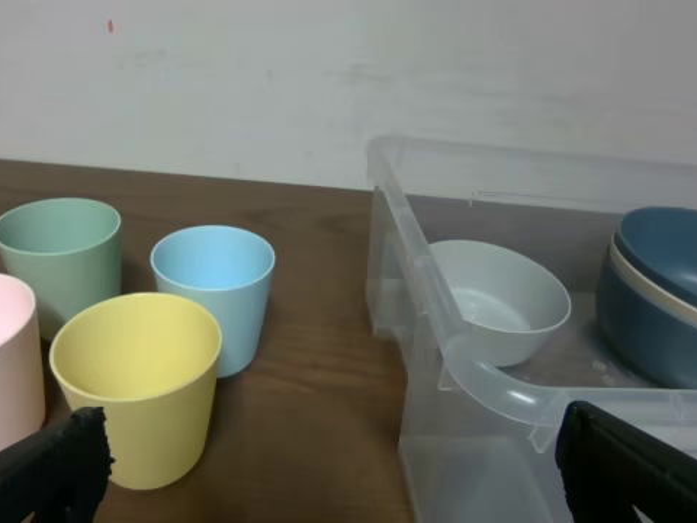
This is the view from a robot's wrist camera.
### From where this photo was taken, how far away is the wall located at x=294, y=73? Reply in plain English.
The image puts the wall located at x=294, y=73 at a depth of 21.3 in.

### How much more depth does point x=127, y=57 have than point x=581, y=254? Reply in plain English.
Relative to the camera, point x=127, y=57 is deeper than point x=581, y=254 by 3.0 in.

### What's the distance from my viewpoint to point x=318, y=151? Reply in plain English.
Seen from the camera, point x=318, y=151 lies at a depth of 23.3 in.

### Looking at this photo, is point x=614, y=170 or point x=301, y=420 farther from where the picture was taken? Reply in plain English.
In terms of distance to the camera, between point x=614, y=170 and point x=301, y=420 the larger belongs to point x=614, y=170.

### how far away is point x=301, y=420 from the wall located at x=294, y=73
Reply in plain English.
The estimated distance from point x=301, y=420 to the wall located at x=294, y=73 is 15.7 in.

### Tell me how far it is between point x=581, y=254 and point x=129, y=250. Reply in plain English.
The distance of point x=581, y=254 from point x=129, y=250 is about 16.7 in.

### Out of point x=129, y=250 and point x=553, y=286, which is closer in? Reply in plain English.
Comparing point x=129, y=250 with point x=553, y=286, the nearer to the camera is point x=553, y=286.

